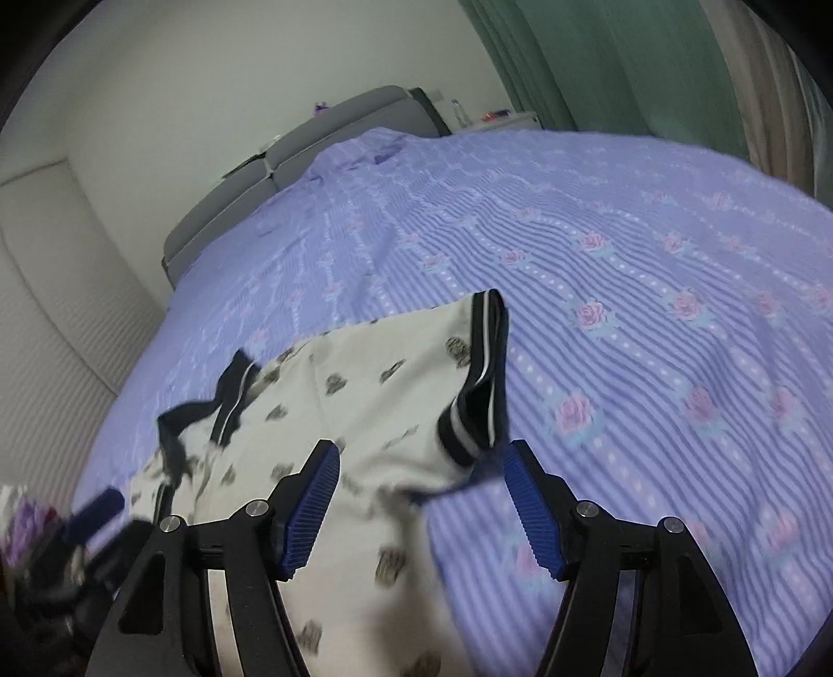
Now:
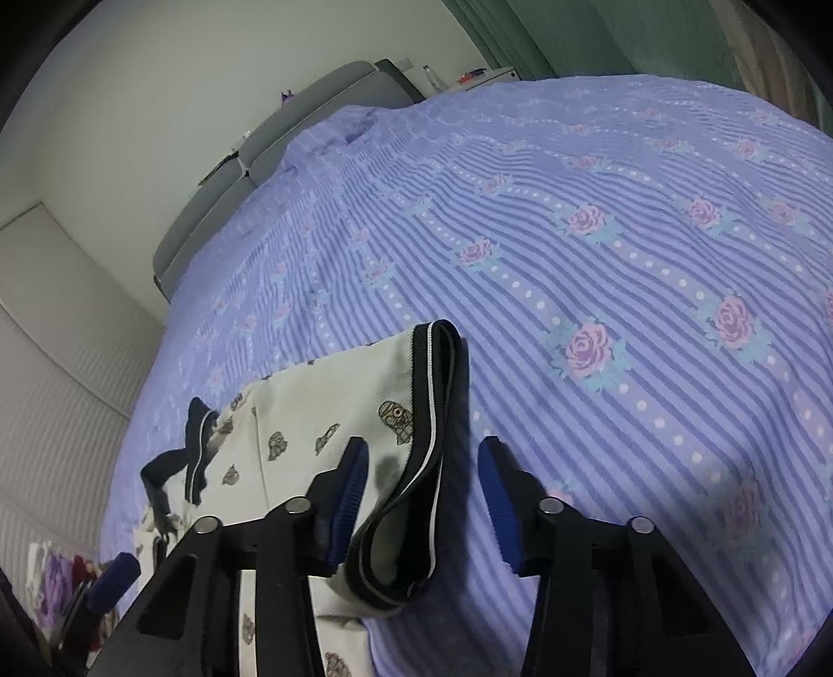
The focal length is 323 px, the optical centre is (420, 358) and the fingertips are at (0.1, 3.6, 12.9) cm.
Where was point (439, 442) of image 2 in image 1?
[492, 363]
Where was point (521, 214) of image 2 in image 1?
[546, 235]
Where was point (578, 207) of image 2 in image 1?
[587, 234]
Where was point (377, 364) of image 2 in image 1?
[442, 318]
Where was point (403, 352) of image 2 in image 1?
[465, 308]
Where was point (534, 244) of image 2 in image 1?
[557, 253]
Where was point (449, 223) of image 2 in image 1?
[490, 236]
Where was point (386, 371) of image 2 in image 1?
[451, 319]
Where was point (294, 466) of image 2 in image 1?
[353, 397]
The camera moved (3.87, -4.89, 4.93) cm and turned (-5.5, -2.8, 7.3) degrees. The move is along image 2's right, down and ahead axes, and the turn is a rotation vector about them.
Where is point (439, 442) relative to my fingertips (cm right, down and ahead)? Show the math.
Same point in image 1: (492, 363)
Lens distortion: small
Corrected for the turn = (492, 363) rotated by (5.5, 2.8, -7.3) degrees = (507, 322)
Parallax in y = 322 - 442 = -120 px
Pixels from centre = 322 - 358 = -36 px
Depth = (focal length * move down - pixels from centre * move ahead) / parallax = (323 * (-4.89) - (-36) * 4.93) / (-120) = (-1579.47 - (-177.48)) / (-120) = -1401.99 / (-120) = 11.7 cm
Right of the camera = (x - centre x) * depth / focal length = (439 - 420) * 11.7 / 323 = 0.7 cm
Down from the camera = (y - centre y) * depth / focal length = (442 - 358) * 11.7 / 323 = 3.0 cm
From the fingertips = (right, down, depth) - fingertips = (0.7, 3.0, 11.7) - (0.1, 3.6, 12.9) = (0.6, -0.6, -1.2) cm
Is that point where the fingertips would close? yes
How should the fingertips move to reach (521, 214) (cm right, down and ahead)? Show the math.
Same point in image 1: (546, 235)
Lens distortion: too large to triangulate
Depth: about 15.7 cm
Right of the camera: about 5.5 cm
Down from the camera: about -7.8 cm
From the fingertips = (right, down, depth) - fingertips = (5.5, -7.8, 15.7) - (0.1, 3.6, 12.9) = (5.4, -11.4, 2.8) cm
Is that point where the fingertips would close? no
